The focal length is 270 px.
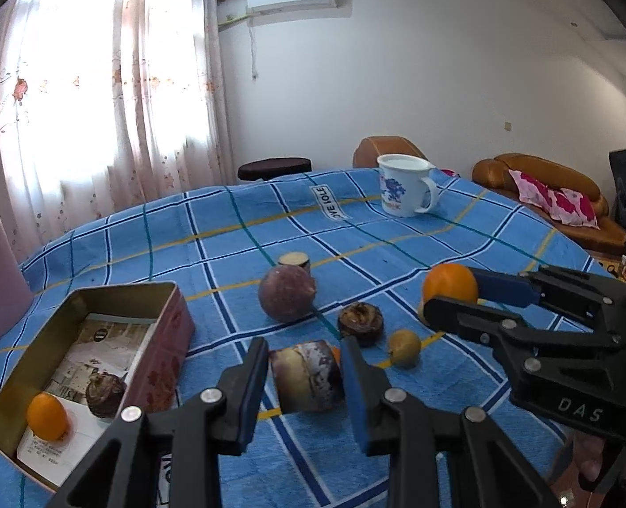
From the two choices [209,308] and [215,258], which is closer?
[209,308]

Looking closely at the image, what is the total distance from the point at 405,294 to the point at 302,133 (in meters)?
2.424

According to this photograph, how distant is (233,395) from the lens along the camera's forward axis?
74mm

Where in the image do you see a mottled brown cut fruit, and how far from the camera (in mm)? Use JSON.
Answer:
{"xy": [306, 380], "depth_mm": 107}

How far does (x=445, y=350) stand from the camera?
7.46 inches

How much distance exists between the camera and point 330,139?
2376 millimetres

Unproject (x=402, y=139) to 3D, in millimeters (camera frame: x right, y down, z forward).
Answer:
(539, -695, 1461)

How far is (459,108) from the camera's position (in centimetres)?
208.2

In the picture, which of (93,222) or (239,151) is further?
(239,151)

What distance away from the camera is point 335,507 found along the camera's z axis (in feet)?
0.303

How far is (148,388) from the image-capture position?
0.132 m

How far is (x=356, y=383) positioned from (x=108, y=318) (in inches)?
10.86

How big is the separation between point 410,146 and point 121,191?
159.0 centimetres

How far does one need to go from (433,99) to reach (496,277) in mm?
2673

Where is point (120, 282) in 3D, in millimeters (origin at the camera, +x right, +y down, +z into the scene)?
(-264, 34, 303)

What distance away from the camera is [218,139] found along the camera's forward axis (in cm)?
213.5

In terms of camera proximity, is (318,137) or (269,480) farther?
(318,137)

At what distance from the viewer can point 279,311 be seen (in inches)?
8.52

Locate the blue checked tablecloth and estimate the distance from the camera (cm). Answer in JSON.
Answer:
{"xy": [400, 239], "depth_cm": 36.7}

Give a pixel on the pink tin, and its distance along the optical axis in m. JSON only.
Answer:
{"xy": [166, 345], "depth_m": 0.168}
